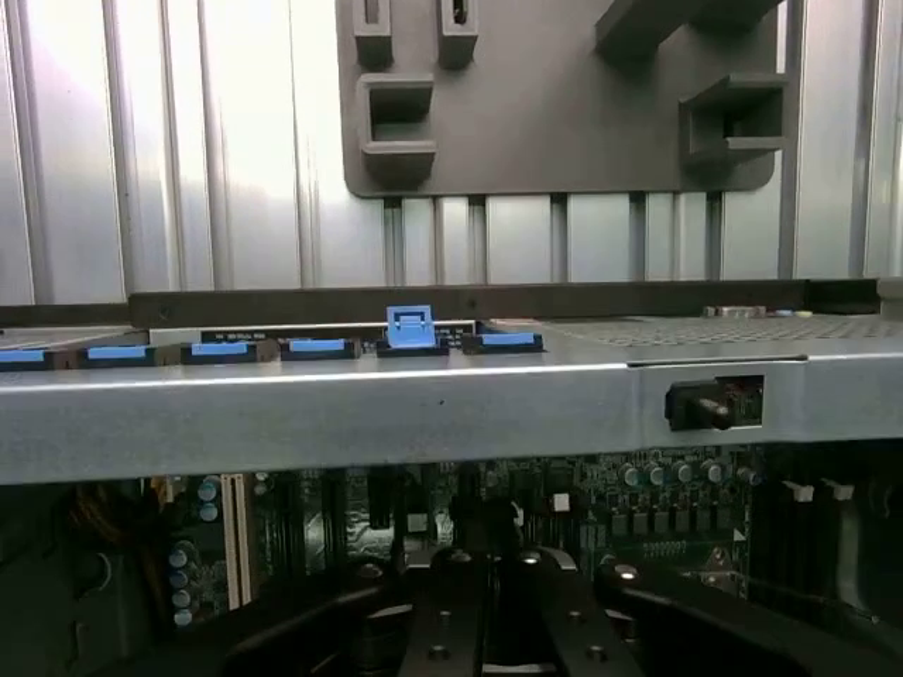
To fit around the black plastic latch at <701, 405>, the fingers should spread 0.011 m.
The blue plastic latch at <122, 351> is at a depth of 0.115 m.
